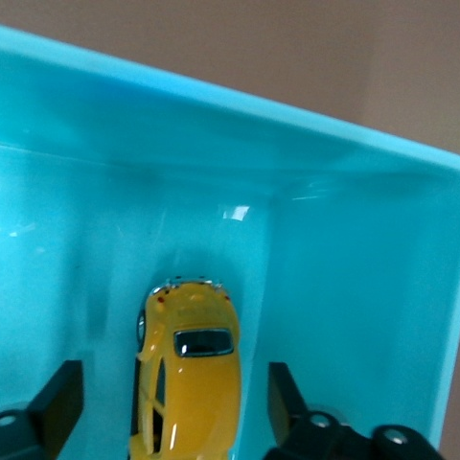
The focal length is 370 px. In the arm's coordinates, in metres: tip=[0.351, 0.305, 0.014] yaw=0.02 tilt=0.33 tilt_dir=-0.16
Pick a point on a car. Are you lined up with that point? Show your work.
Car: pixel (187, 397)
Where the gripper would land: (176, 374)
Gap right in the image ≈ 0.000 m
Gap up in the image ≈ -0.001 m
Image right, in the arm's axes = (cos(yaw), sin(yaw)) = (cos(0.02), sin(0.02)) = (1.000, 0.020)
Image up, in the arm's axes = (-sin(yaw), cos(yaw)) = (-0.020, 1.000)
Move = gap right × image right + gap up × image up = 0.000 × (1.000, 0.020) + (-0.001) × (-0.020, 1.000) = (0.000, -0.001) m
Goal = tip + move = (0.351, 0.305) + (0.000, -0.001) = (0.351, 0.304) m
Length of the move = √(0.000² + (-0.001)²) = 0.001 m
Lined up (within 0.02 m)? 0.001 < 0.02, so yes
